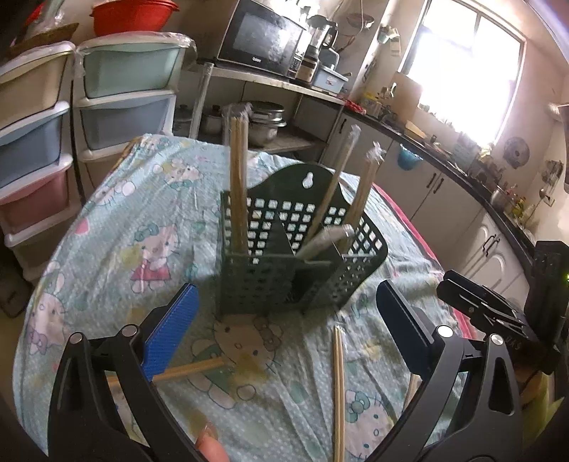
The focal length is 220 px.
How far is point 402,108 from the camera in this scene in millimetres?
1503

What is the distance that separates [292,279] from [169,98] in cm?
64.1

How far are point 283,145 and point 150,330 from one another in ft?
3.910

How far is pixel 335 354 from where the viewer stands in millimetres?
222

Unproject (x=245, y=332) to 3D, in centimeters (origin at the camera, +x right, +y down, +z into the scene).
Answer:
(-4.2, 11.6, 21.8)

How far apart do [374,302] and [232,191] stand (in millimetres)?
263

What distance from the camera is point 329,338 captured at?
0.788 feet

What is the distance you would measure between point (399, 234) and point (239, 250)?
44.5cm

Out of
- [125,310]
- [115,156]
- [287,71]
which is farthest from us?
[287,71]

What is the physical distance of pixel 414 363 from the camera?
0.217 feet

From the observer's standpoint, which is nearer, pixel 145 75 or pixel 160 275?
pixel 160 275

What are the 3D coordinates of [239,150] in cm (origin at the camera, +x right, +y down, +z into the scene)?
(-4.0, -6.9, 18.6)

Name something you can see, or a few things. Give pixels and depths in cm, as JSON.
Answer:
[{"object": "cartoon-print tablecloth", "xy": [143, 227], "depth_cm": 27.3}]

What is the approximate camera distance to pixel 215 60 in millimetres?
525

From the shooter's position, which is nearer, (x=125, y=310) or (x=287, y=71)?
(x=125, y=310)

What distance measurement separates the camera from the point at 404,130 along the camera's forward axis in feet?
4.830

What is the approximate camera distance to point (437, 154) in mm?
1282

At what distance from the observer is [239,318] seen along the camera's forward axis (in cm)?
22.8
